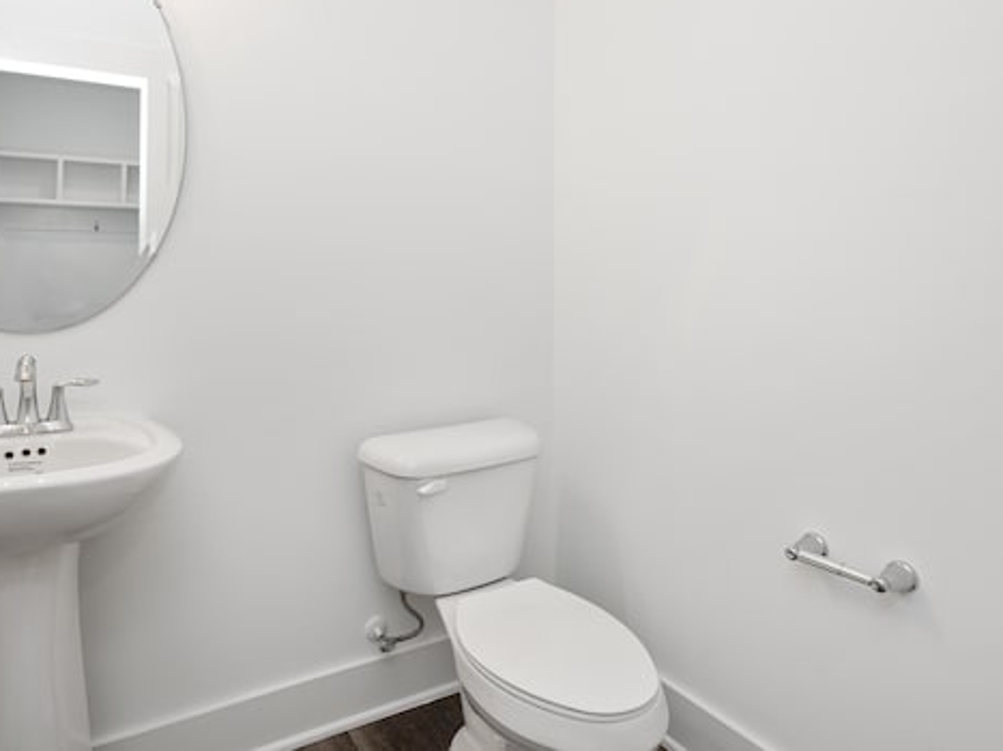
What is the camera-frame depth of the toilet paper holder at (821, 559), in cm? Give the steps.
Edges: (788, 545), (918, 586)
Actual size across the view ≈ 23.5 cm
Apparent size = sqrt((918 - 788)^2 + (586 - 545)^2) = 136 px
Focal length ≈ 640 px
Depth = focal length * actual size / apparent size = 640 * 23.5 / 136 = 110.6 cm
